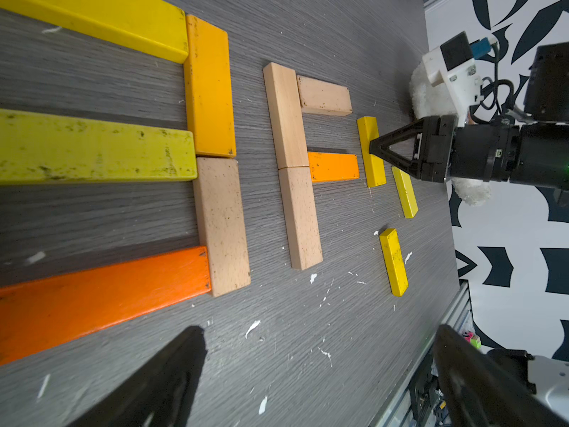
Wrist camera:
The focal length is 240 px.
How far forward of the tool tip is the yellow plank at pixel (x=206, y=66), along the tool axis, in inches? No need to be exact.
about 5 in
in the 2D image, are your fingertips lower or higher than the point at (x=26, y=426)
higher
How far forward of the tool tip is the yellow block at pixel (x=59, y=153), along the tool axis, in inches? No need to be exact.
about 2 in
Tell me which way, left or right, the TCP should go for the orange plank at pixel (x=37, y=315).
left
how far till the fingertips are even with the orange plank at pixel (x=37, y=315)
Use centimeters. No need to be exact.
about 1 cm
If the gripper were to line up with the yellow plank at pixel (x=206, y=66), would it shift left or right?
left
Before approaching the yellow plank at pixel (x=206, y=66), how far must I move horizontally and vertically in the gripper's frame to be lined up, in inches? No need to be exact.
3 in left / 4 in up
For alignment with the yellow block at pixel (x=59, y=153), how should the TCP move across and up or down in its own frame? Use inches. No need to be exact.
5 in left / 2 in up
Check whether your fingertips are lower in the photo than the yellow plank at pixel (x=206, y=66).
yes
